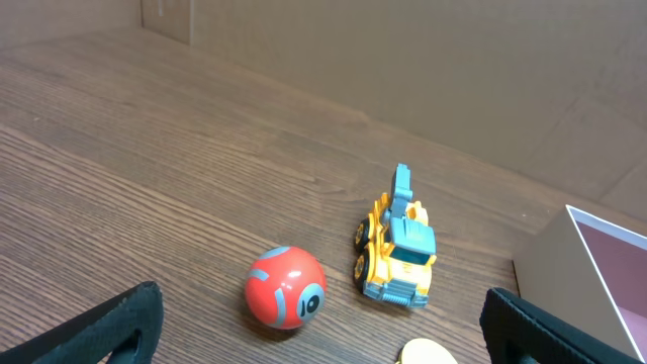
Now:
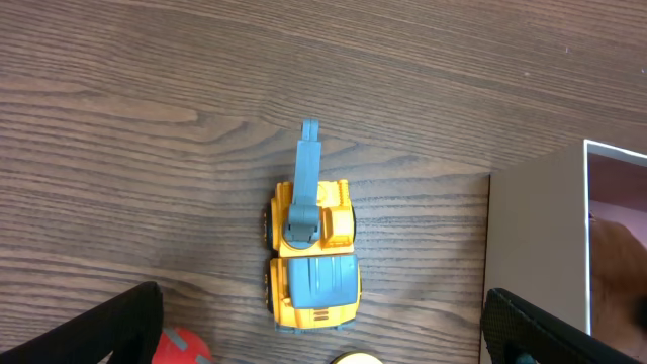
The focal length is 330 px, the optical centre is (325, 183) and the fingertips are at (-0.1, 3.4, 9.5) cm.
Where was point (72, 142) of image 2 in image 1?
[241, 171]
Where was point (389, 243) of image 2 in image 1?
[443, 279]
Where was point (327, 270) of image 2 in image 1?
[416, 228]
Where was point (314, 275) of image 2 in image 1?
[408, 228]
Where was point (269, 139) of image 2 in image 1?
[357, 201]
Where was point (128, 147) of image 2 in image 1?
[272, 181]
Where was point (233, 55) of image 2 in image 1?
[337, 161]
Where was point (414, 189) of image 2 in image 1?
[457, 252]
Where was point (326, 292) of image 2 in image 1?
[415, 241]
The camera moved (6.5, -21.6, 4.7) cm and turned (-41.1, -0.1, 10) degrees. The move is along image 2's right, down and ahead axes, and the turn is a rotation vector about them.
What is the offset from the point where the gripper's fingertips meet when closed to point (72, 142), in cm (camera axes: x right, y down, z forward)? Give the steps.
Same point in image 1: (241, 171)
Lens distortion: small
With the camera's turn undone = (241, 171) rotated by (41.1, 0.1, -10) degrees = (186, -100)
Shift in y = -100 - 142 = -242 px
Pixels from centre = -100 - 183 = -283 px
Depth = (focal length × move down - pixels from centre × move ahead) / shift = (330 × (-21.6) - (-283) × 4.7) / (-242) = (-7128 - (-1330.1)) / (-242) = -5797.9 / (-242) = 24.0 cm
Right of the camera ≈ -18.7 cm
Down from the camera ≈ -3.0 cm
Offset = (right, down, depth) - fingertips = (-18.7, -3.0, 24.0) - (-0.1, 3.4, 9.5) = (-18.6, -6.4, 14.5) cm
Between the fingers? no
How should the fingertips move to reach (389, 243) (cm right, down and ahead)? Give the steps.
Same point in image 1: (443, 279)
Lens distortion: small
With the camera's turn undone = (443, 279) rotated by (41.1, 0.1, -10) degrees = (447, 6)
Shift in y = 6 - 243 = -237 px
Pixels from centre = 6 - 183 = -177 px
Depth = (focal length × move down - pixels from centre × move ahead) / shift = (330 × (-21.6) - (-177) × 4.7) / (-237) = (-7128 - (-831.9)) / (-237) = -6296.1 / (-237) = 26.6 cm
Right of the camera = (x - centre x) × depth / focal length = (389 - 325) × 26.6 / 330 = 5.2 cm
Down from the camera = (y - centre y) × depth / focal length = (243 - 183) × 26.6 / 330 = 4.8 cm
Offset = (right, down, depth) - fingertips = (5.2, 4.8, 26.6) - (-0.1, 3.4, 9.5) = (5.3, 1.4, 17.1) cm
Between the fingers? no
